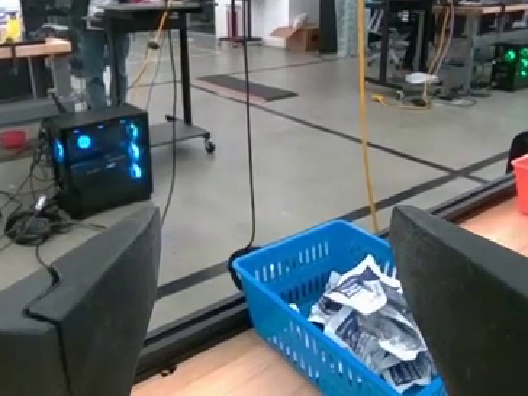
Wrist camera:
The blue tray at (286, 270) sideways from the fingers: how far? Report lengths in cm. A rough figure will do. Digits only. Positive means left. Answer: -3
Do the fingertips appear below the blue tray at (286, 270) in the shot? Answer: no
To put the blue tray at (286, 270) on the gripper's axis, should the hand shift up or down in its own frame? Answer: down
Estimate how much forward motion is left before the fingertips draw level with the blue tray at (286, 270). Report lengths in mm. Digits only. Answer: 204
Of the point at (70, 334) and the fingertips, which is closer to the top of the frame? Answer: the fingertips
